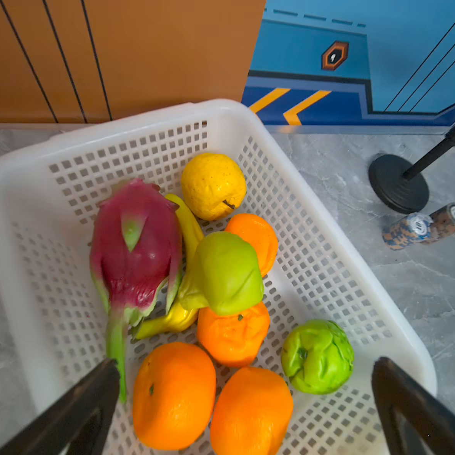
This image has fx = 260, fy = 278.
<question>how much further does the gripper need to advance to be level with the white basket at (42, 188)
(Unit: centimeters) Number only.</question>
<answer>17.1</answer>
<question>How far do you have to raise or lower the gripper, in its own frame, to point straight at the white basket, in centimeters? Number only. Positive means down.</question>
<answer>-1.0</answer>
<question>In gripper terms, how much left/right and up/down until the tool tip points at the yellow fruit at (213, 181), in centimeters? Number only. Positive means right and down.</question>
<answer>(-3.3, -0.3)</answer>
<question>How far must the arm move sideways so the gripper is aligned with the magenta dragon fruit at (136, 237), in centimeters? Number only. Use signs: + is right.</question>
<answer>-9.1</answer>
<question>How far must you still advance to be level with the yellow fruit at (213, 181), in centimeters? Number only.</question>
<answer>21.1</answer>
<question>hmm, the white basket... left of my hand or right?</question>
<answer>left</answer>
